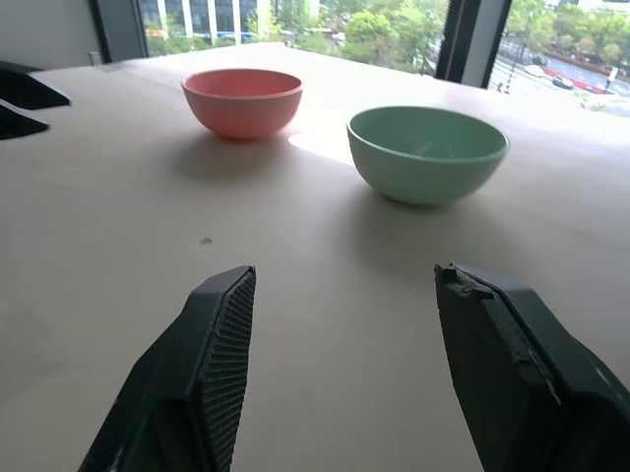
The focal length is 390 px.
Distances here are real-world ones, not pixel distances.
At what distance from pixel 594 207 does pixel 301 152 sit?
30.2cm

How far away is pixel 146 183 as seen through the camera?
0.364 m

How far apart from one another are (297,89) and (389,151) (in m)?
0.185

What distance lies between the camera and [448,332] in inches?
3.60

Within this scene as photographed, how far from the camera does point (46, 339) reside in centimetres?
21.3

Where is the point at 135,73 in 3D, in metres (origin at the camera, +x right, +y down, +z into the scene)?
(-0.320, -0.302, 0.706)

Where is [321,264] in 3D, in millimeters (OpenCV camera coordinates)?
(9, 19, 278)

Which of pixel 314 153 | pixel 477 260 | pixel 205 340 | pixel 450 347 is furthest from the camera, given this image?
pixel 314 153

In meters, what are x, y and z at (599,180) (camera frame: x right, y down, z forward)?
(0.325, -0.063, 0.428)

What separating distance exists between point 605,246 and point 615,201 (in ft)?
0.340

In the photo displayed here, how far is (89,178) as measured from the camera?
367 mm

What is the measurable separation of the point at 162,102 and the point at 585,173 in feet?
1.847

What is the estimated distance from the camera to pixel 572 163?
0.464 meters

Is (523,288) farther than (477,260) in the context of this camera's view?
No

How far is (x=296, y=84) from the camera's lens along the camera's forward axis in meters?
0.462

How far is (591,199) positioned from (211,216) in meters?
0.375

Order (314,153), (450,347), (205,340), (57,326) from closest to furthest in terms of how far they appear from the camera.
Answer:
(205,340) < (450,347) < (57,326) < (314,153)

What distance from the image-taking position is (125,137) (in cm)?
45.3

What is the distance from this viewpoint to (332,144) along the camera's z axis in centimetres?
46.7

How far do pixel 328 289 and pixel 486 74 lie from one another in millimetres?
831

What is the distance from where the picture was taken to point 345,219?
0.329 metres

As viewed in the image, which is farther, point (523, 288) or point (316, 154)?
point (316, 154)
